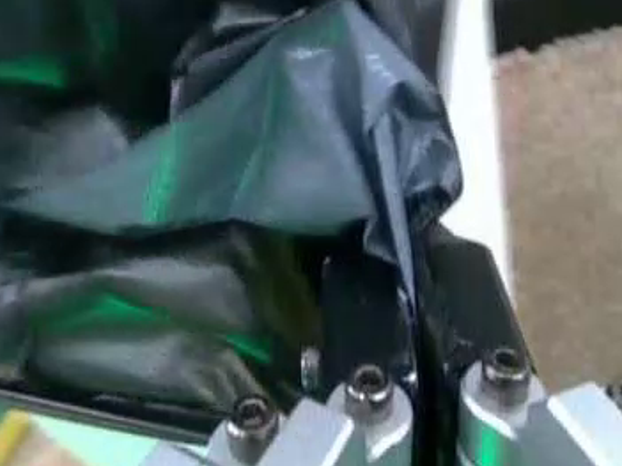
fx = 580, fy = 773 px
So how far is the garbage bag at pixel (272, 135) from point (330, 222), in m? Measured in 3D, the distance from the garbage bag at pixel (272, 135) to point (330, 222) is 0.018 m.
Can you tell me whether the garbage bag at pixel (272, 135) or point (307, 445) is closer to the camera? From the camera's viewpoint, the closer of the garbage bag at pixel (272, 135) and point (307, 445) is point (307, 445).
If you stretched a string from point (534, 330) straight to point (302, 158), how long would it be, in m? The distance from point (534, 330) to point (302, 158) is 0.294 m.
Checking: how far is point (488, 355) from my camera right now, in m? As far as I can tell, point (488, 355) is 0.093 m from the camera.
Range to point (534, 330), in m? Point (534, 330) sits 0.368 m from the camera.
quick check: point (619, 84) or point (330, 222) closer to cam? Point (619, 84) and point (330, 222) differ in depth, and the closer of them is point (330, 222).
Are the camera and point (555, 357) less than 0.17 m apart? Nope.
